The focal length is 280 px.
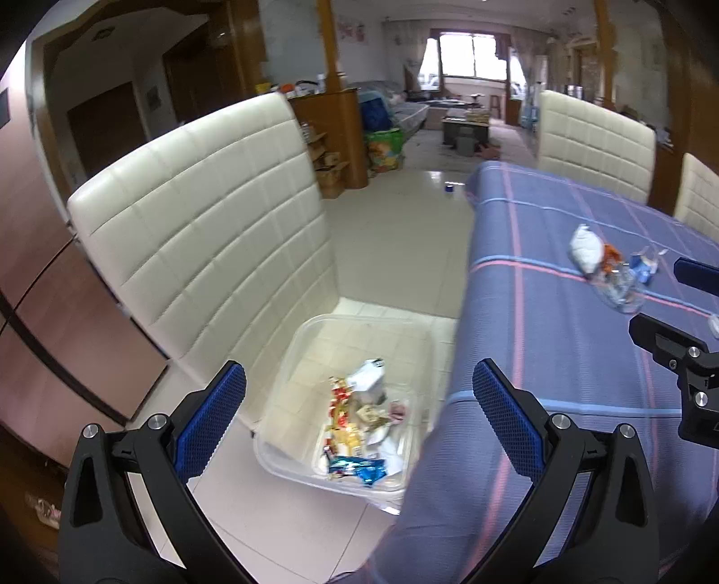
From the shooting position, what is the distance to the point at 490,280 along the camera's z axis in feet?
0.889

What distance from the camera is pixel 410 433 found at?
1.316 feet

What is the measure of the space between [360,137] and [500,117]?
441.7cm

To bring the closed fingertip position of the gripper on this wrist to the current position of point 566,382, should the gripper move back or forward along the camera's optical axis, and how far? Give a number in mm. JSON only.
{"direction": "forward", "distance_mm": 40}

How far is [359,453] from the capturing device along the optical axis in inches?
15.33

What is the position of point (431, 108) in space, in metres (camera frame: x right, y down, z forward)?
(1.194, -2.965, 3.769)

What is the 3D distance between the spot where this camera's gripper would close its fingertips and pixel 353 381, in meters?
0.307

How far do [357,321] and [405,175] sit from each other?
230.0 centimetres

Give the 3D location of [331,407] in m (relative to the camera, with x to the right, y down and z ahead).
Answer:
(-0.048, 0.211, 0.460)

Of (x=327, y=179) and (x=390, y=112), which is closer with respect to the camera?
(x=327, y=179)

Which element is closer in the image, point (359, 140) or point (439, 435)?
point (439, 435)

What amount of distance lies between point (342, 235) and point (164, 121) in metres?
2.930

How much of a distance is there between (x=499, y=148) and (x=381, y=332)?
351.9cm

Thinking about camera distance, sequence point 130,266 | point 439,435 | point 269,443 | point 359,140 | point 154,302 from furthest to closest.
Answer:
point 359,140 > point 269,443 > point 154,302 > point 130,266 > point 439,435

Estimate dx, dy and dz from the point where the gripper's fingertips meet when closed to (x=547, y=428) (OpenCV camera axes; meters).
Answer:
(0.057, 0.007, -0.070)

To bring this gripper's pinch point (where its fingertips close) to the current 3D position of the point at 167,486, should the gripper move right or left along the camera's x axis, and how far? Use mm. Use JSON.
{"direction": "left", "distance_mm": 43}

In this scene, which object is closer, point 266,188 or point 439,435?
point 439,435

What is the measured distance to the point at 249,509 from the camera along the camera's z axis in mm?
676

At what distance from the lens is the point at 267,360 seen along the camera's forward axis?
47.8 cm

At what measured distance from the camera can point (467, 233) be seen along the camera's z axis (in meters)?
1.658

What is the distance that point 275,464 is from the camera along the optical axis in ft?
0.927

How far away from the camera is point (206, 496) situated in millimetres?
698

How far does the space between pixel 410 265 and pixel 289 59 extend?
6.847 feet

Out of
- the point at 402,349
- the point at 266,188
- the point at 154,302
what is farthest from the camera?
the point at 402,349

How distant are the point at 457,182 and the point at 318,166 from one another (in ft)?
3.969

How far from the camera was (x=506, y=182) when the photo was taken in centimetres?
44.0

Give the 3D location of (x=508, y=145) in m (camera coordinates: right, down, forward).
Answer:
(2.109, -2.016, 3.117)
